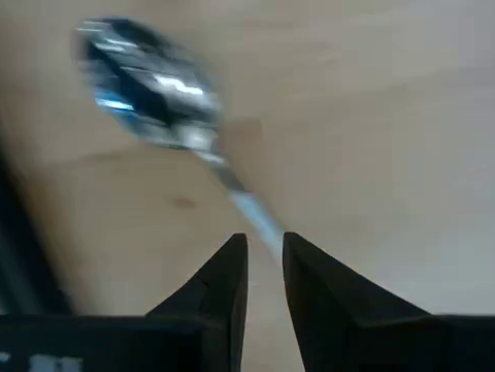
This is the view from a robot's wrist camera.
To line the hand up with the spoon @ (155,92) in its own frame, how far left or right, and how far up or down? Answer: Left 38 mm, up 47 mm.
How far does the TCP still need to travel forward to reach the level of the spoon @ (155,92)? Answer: ~33 mm.
